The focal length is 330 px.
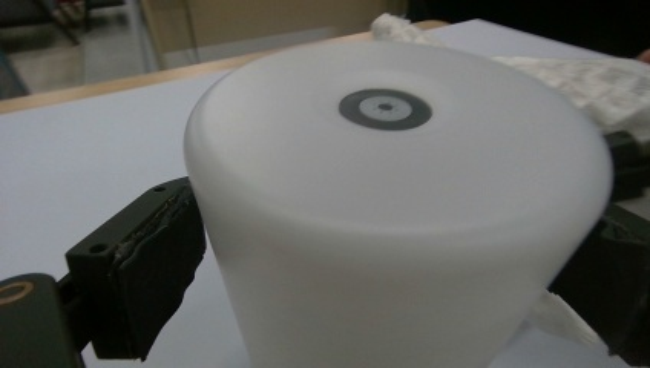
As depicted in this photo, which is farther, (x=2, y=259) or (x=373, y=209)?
(x=2, y=259)

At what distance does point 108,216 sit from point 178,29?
4.816 feet

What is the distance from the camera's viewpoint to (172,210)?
7.6cm

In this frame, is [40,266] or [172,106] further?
[172,106]

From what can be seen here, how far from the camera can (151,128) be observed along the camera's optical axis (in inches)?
11.64

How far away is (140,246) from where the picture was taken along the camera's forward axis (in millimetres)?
66

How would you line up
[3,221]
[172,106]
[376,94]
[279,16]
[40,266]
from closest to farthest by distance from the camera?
[376,94] → [40,266] → [3,221] → [172,106] → [279,16]

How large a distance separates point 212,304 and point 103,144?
0.192m

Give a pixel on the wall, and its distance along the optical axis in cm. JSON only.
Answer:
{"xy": [275, 19], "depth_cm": 158.3}

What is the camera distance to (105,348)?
6.8 centimetres

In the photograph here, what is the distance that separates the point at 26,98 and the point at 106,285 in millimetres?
456

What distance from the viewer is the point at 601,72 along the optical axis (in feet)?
0.397

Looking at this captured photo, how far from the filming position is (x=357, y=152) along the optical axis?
5.4 cm

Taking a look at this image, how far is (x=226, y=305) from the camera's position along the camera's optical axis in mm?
166

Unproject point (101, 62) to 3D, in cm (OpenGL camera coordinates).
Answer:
(-154.1, 84.3, -227.8)

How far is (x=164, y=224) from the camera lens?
2.86 inches

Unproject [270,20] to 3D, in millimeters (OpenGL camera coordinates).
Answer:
(-260, 780, -1581)

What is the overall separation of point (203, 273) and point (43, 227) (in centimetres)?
11.5
